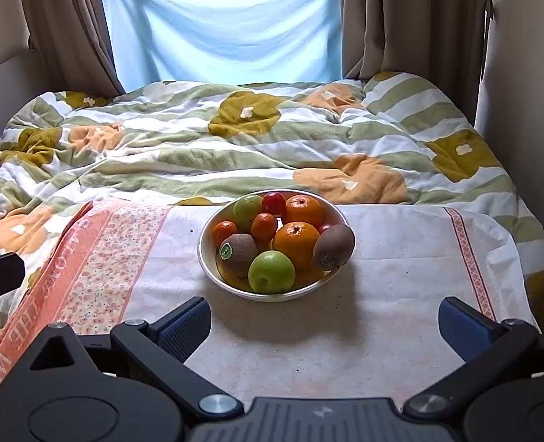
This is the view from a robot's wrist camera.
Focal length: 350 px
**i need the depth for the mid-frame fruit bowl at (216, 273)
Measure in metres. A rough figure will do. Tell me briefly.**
Around 0.44 m.

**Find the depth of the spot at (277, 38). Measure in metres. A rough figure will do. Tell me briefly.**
1.51 m, roughly.

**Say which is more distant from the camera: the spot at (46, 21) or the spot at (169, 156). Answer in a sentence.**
The spot at (46, 21) is deeper.

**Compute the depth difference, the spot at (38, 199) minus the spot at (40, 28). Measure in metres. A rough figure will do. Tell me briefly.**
-0.33 m.

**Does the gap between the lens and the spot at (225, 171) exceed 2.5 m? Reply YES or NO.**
NO.

